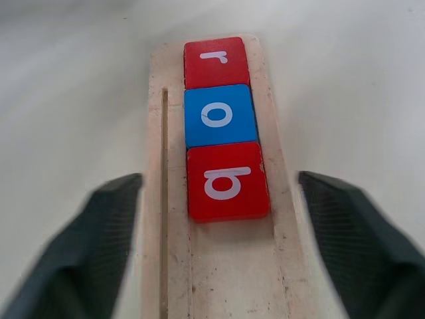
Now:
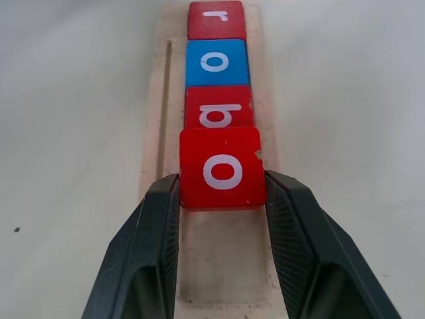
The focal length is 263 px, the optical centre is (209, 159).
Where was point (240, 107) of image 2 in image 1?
moved
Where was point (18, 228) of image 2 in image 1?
out of view
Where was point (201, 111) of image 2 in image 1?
moved
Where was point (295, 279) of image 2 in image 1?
on the gripper
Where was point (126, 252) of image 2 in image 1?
on the gripper
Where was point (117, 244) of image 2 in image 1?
on the gripper
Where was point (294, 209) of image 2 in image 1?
on the gripper
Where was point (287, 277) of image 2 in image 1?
on the gripper
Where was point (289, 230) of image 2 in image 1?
on the gripper
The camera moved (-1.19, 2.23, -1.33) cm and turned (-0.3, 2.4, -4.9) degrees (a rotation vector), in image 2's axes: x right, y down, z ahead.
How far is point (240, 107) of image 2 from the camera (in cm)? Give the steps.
Same point in image 1: it moved, so can't triangulate
Depth ≈ 11.8 cm
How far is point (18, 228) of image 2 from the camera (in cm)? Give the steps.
Same point in image 1: out of view, so can't triangulate
Depth ≈ 12.3 cm
